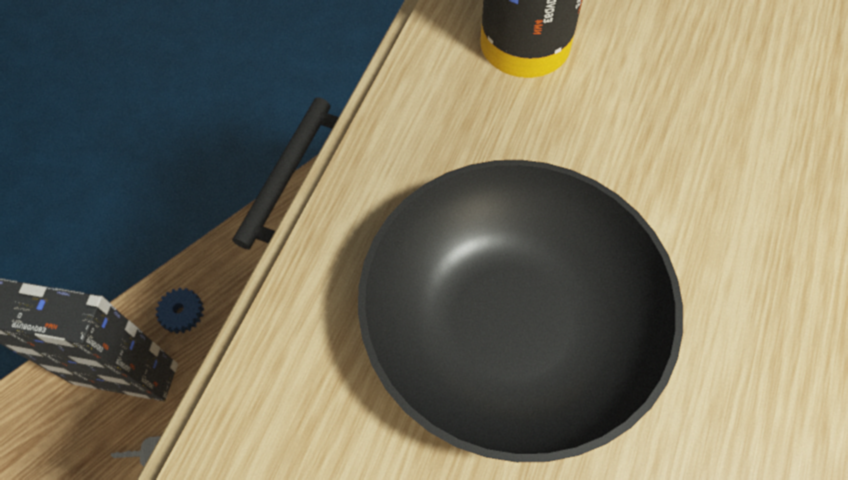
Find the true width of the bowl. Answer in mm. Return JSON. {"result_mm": 127}
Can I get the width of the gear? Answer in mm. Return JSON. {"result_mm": 44}
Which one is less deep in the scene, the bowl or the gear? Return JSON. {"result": "bowl"}
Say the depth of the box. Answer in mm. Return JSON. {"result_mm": 512}
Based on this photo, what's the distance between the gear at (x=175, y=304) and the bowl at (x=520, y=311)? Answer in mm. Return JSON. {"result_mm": 484}
